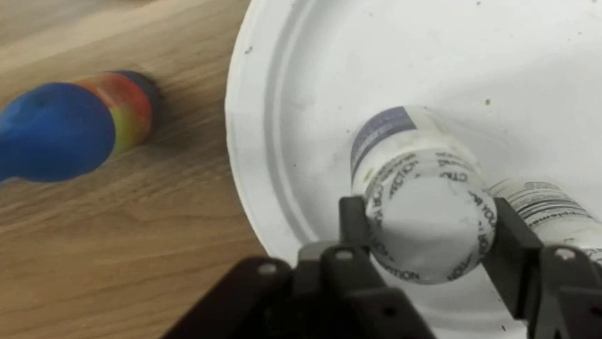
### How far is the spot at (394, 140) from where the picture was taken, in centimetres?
17

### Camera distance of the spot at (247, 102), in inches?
8

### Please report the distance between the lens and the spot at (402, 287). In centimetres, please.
24

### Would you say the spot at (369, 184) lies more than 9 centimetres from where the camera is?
yep

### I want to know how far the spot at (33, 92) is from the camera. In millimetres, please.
170

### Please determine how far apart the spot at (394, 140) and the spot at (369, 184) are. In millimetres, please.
19

